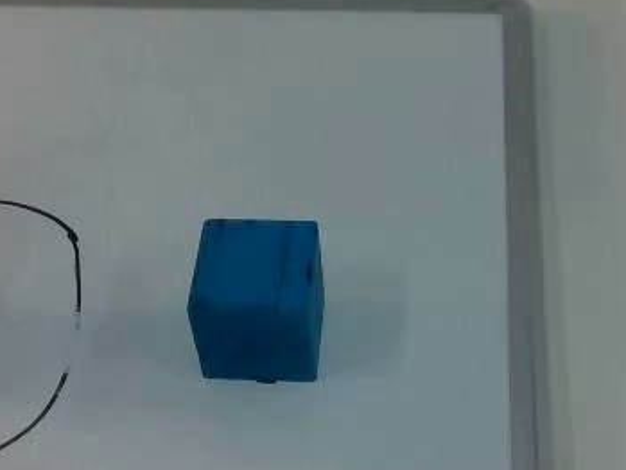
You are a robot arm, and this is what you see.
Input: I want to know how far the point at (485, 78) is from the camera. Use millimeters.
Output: about 598mm
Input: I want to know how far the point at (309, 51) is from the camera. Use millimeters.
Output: about 624mm
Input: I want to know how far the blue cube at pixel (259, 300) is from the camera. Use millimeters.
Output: about 431mm
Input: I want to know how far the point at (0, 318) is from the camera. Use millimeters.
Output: about 503mm
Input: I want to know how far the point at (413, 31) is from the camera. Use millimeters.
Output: about 630mm
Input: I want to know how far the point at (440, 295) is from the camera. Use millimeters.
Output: about 494mm
